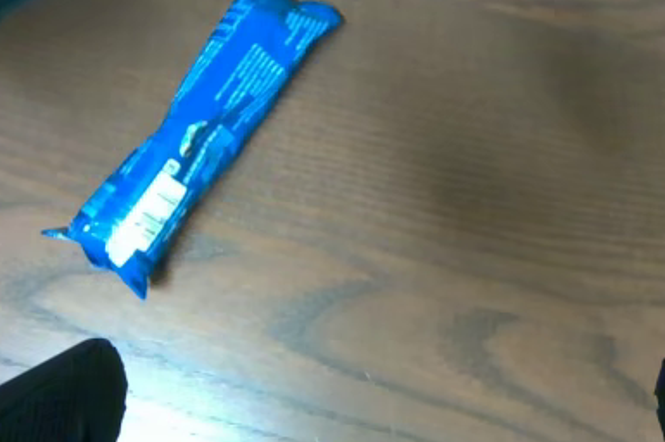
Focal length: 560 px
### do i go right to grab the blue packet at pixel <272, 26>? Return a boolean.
False

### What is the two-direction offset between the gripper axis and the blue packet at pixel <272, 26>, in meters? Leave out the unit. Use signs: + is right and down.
[-0.058, -0.023]

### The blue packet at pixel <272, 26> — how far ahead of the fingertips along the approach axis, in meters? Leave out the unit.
0.220

